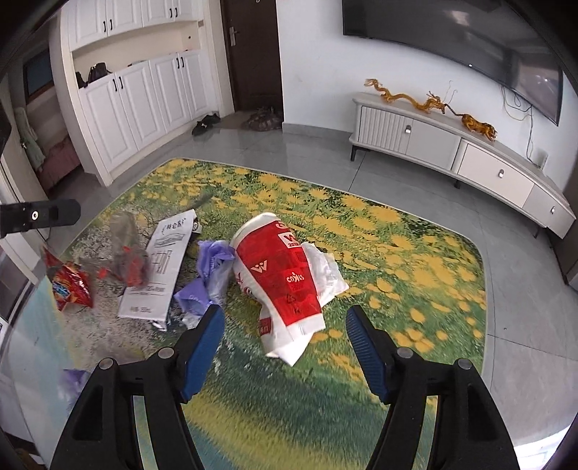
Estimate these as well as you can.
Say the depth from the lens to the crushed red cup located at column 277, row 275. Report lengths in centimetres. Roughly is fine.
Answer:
About 16 cm.
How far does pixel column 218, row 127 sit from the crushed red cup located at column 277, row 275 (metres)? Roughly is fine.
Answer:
About 2.27 m.
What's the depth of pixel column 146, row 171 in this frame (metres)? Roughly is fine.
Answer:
About 1.45 m.
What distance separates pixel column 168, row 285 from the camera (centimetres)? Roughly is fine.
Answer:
About 17 cm.
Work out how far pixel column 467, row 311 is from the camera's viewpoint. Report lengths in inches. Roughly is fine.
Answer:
About 6 in.
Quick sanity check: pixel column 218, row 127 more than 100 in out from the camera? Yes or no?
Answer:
No.
